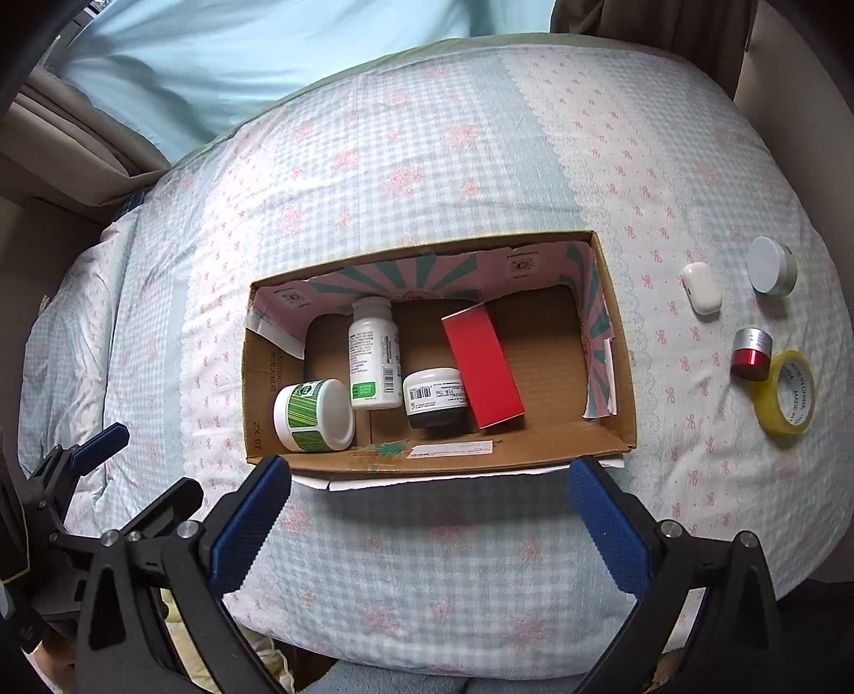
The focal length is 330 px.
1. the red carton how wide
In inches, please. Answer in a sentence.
The red carton is roughly 1.6 inches across.
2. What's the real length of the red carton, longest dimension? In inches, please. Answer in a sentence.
Based on the photo, the length of the red carton is estimated at 4.0 inches.
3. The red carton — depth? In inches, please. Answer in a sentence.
The red carton is at a depth of 10.9 inches.
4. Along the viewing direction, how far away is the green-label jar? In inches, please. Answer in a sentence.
The photo places the green-label jar at a depth of 10.8 inches.
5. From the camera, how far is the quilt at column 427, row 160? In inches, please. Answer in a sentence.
The distance between the lens and the quilt is 14.3 inches.
